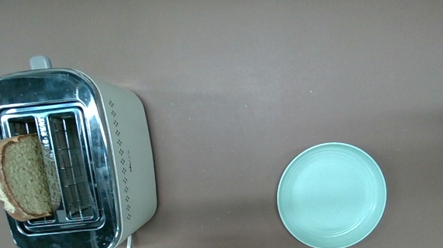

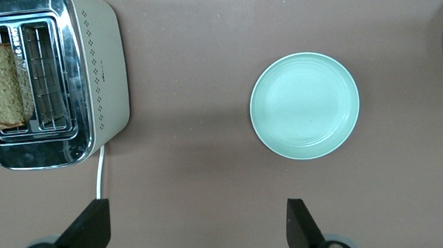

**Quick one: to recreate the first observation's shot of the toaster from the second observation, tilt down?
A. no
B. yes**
A

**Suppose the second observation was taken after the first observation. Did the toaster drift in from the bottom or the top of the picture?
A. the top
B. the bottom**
B

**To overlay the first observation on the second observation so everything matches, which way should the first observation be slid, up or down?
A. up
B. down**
A

